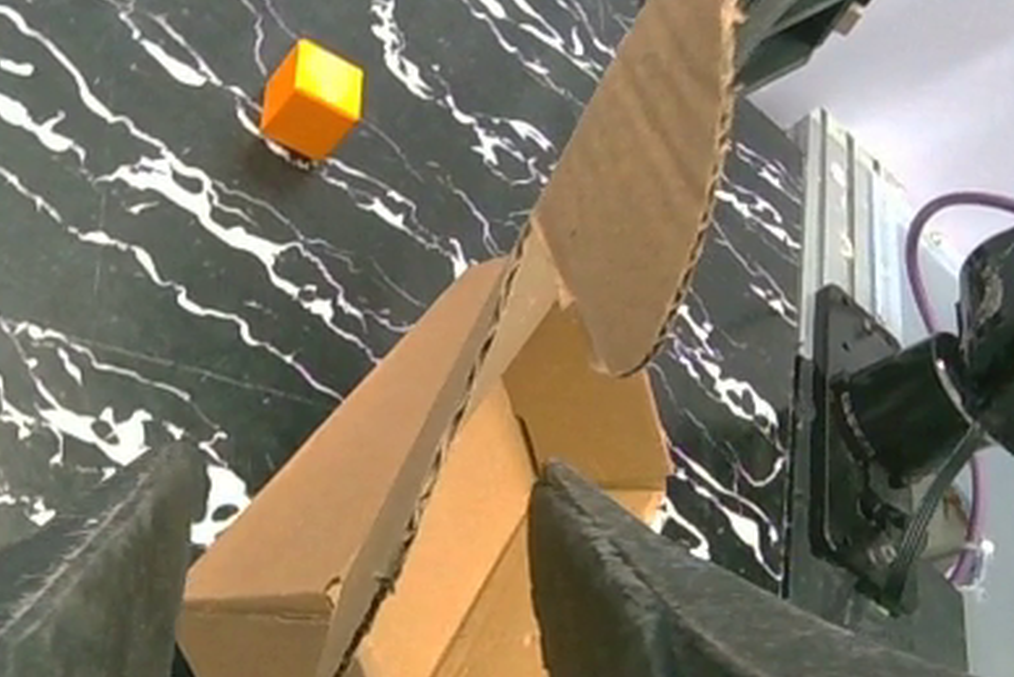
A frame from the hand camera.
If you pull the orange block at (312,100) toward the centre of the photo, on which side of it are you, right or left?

Right

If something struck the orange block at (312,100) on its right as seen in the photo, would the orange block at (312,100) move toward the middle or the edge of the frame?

The edge

